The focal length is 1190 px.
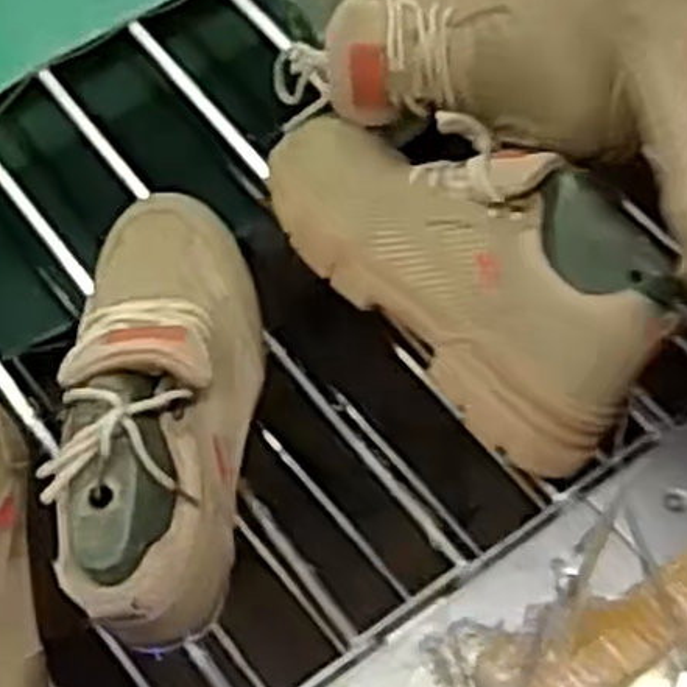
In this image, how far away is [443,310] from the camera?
2.165 feet

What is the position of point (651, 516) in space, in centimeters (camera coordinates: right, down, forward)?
(15.9, 8.9, 60.5)

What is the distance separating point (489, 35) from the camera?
0.671 m

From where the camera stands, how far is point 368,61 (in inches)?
27.59

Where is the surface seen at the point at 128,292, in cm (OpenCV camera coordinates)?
(-11.5, -2.6, 64.6)

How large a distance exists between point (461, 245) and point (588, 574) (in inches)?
7.52

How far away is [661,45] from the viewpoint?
51.7 centimetres

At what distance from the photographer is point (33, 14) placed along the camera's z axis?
86.6cm

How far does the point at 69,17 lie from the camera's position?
866 millimetres

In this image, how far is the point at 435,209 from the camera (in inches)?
26.06

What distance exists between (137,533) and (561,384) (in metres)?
0.242

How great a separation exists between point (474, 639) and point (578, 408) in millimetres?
143

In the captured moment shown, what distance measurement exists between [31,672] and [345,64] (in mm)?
378

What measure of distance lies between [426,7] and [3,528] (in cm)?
36.9

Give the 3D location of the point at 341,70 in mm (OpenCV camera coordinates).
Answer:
(-1, -154, 703)

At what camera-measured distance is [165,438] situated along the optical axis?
0.574 metres

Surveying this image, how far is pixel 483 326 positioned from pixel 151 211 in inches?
7.76

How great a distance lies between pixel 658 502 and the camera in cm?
61.0
